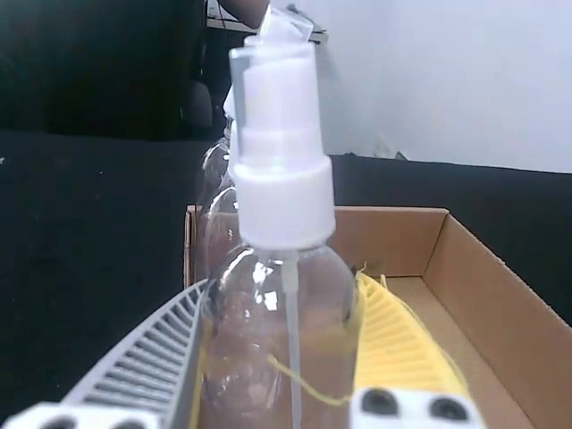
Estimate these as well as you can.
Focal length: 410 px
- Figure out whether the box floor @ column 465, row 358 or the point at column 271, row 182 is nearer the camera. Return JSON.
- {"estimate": "point at column 271, row 182"}
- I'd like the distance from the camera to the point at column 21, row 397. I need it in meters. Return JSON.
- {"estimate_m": 0.172}
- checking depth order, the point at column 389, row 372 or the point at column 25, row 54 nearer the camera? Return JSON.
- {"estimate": "point at column 389, row 372"}
